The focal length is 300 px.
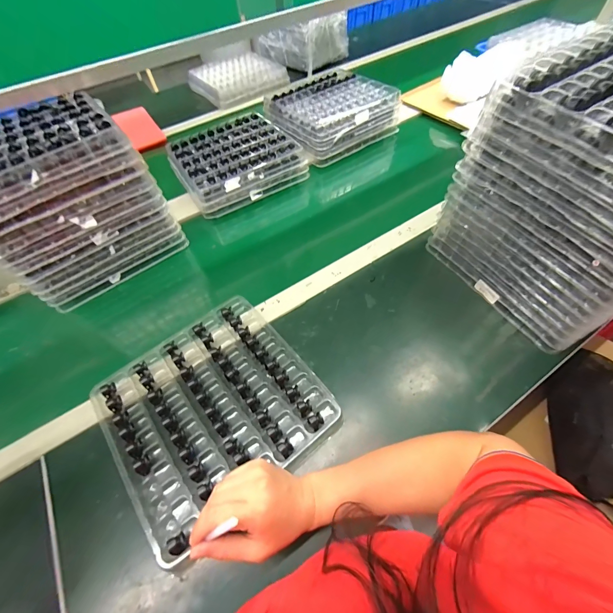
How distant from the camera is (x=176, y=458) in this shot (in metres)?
0.37

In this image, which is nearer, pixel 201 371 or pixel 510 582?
pixel 510 582

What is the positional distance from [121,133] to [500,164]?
52.6cm

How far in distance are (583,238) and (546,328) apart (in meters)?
0.14

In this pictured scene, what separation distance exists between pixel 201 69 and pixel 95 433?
113.6cm

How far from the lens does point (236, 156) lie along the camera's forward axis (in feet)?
2.21

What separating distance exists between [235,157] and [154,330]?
446 mm

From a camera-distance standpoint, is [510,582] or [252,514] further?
[252,514]

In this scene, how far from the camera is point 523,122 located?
0.34 metres

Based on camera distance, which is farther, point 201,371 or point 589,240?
point 201,371

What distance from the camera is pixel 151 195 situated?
52.1cm

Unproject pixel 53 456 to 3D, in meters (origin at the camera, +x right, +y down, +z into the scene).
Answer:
(-0.334, 0.198, 0.400)

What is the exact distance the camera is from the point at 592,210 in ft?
1.04

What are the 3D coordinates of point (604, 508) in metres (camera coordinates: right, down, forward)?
(0.485, 0.329, 0.493)

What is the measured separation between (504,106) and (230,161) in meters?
0.52

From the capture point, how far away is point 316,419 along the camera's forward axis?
14.95 inches

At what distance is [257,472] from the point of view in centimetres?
30.0

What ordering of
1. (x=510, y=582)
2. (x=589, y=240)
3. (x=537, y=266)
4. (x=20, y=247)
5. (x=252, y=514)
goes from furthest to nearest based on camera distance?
(x=20, y=247)
(x=537, y=266)
(x=589, y=240)
(x=252, y=514)
(x=510, y=582)

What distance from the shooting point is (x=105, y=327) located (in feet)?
2.09

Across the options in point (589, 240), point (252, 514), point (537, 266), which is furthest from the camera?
point (537, 266)

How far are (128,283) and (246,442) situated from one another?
15.75 inches

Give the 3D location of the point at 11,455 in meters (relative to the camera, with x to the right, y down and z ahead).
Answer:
(-0.394, 0.199, 0.405)

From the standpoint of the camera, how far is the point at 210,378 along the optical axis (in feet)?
1.39
